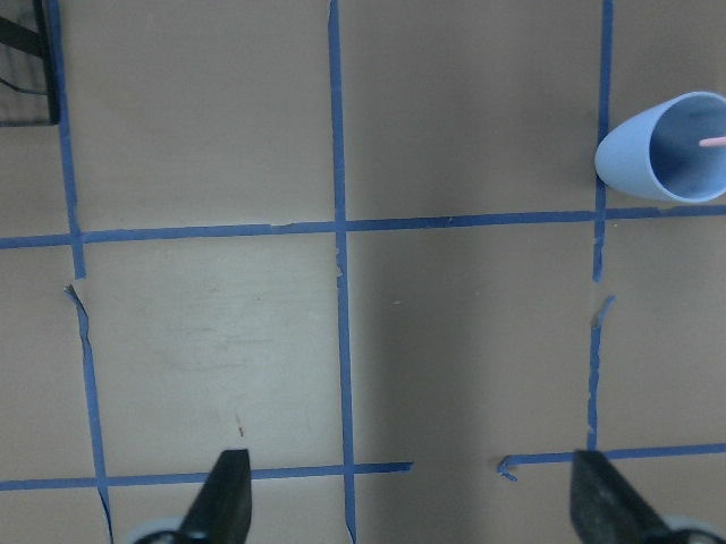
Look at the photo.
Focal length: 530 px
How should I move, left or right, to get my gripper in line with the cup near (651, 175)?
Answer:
For the cup near (651, 175), it's right.
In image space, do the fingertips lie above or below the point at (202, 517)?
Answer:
In the image, the fingertips are above the point at (202, 517).
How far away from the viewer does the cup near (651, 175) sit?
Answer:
Depth: 14.8 inches.
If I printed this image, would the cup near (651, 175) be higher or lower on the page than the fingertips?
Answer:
In the image, the cup near (651, 175) appears higher than the fingertips.
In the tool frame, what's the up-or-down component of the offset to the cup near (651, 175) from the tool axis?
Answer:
Approximately 4.1 inches up.
